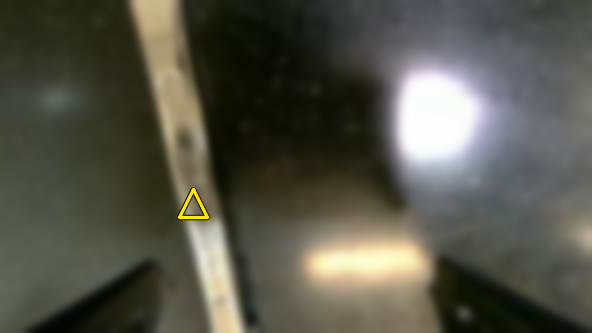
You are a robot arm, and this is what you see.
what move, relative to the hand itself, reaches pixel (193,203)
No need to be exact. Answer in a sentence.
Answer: The gripper-frame move from the fingertips to pixel (193,203) is 39 millimeters to the left, 10 millimeters up and 26 millimeters forward.
